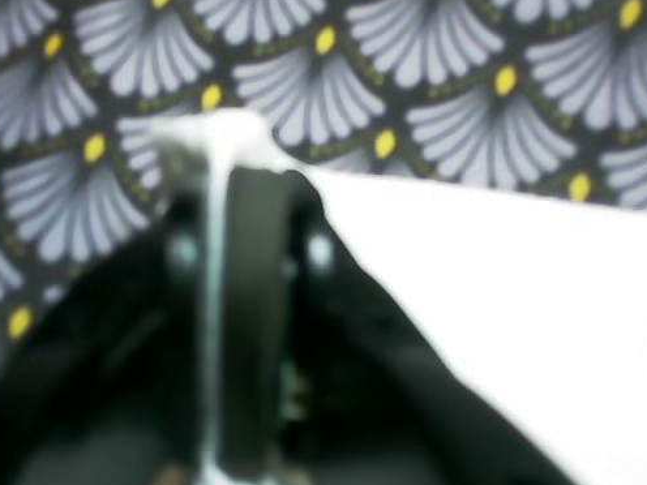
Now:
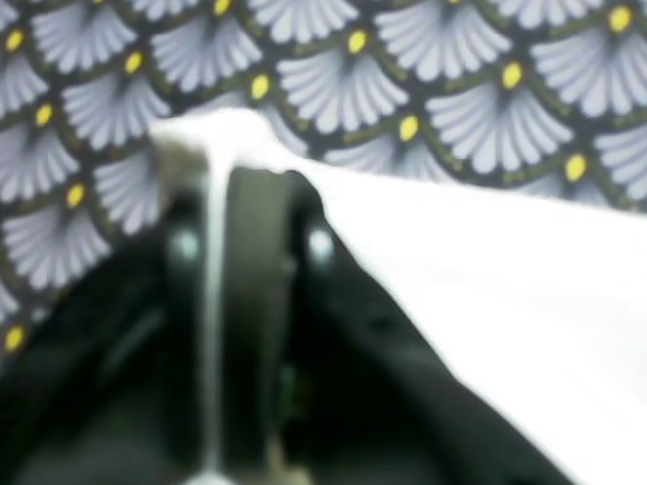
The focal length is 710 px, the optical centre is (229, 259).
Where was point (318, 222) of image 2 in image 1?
on the gripper
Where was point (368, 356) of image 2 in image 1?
on the gripper
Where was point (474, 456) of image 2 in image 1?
on the gripper
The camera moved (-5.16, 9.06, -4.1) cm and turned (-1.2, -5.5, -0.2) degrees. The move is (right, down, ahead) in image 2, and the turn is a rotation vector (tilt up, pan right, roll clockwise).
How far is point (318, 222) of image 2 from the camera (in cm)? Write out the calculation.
Match in image 1: it moves with the camera, so can't triangulate
Estimated depth ≈ 10.0 cm
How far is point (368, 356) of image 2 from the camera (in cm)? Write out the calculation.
Match in image 1: it moves with the camera, so can't triangulate
Estimated depth ≈ 8.0 cm
